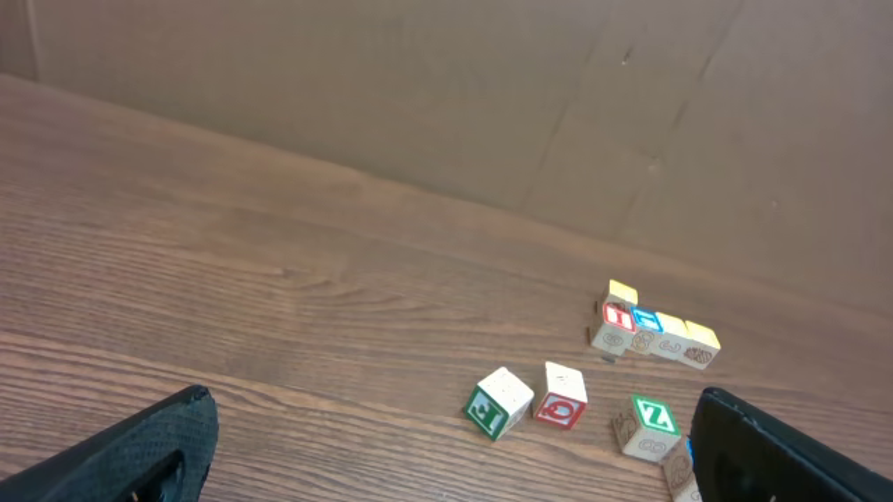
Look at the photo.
The red-lettered cube at (560, 409) lies to the gripper's right.
The remaining forward travel before the fingers are even with the red-lettered cube at (560, 409) is 0.166 meters.
